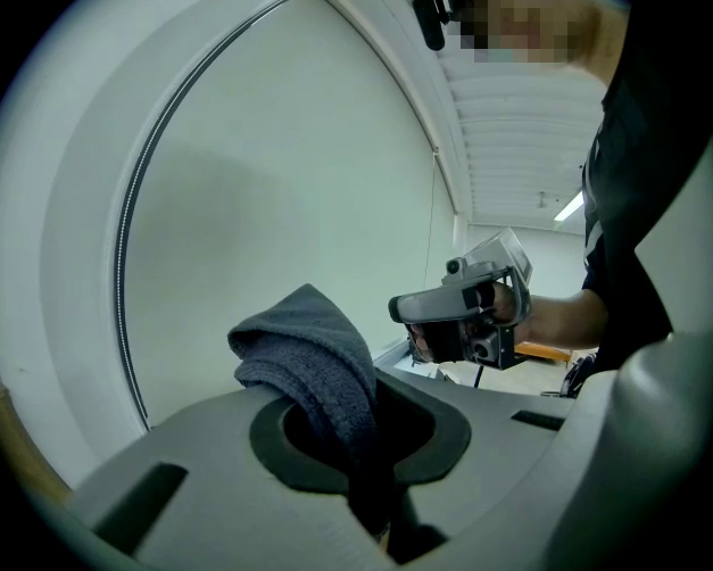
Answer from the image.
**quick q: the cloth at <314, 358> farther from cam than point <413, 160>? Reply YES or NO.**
NO

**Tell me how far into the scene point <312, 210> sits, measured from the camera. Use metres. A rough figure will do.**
0.48 m

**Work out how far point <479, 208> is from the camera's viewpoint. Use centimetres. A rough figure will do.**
302 cm

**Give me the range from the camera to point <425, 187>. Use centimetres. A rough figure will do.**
134 cm

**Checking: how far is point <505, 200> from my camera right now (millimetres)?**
2410 mm

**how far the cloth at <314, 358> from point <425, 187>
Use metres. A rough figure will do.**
1.69 m

